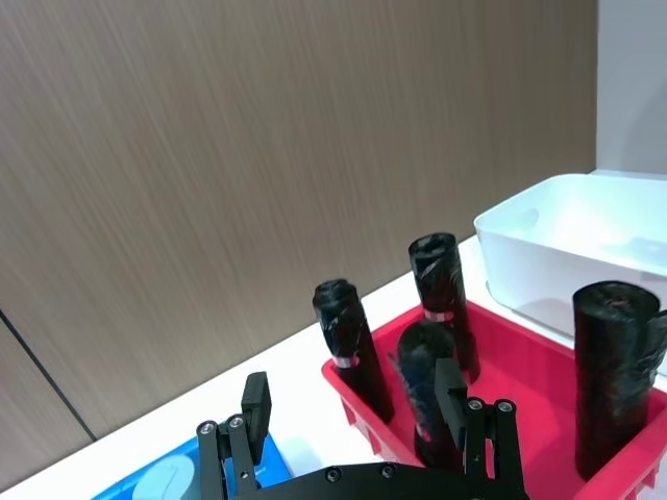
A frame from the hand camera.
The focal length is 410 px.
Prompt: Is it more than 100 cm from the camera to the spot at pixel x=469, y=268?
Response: no

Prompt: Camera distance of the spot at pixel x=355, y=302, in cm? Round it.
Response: 36 cm

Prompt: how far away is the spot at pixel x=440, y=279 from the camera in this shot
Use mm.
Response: 380 mm

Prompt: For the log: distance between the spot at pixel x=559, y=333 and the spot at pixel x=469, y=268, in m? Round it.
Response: 0.19 m

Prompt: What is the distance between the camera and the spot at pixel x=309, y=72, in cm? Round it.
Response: 52 cm

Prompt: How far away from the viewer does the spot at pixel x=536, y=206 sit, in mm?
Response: 568 mm

